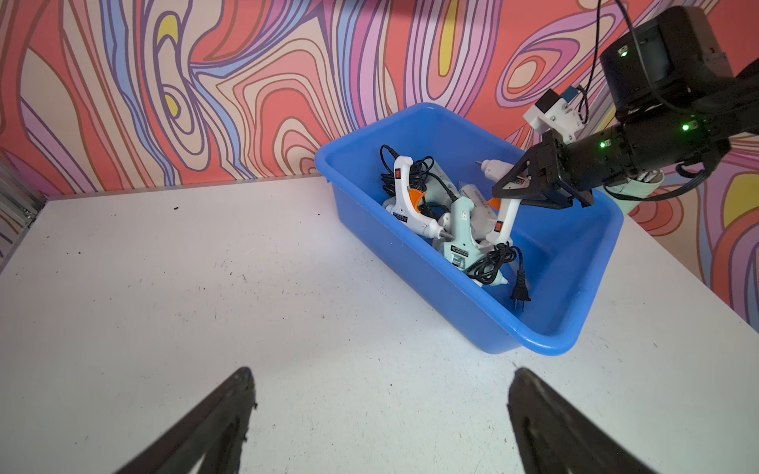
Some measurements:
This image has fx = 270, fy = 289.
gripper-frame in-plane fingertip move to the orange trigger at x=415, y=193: right: 2.3 inches, then down: 2.3 inches
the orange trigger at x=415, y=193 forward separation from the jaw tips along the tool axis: 14.3 inches
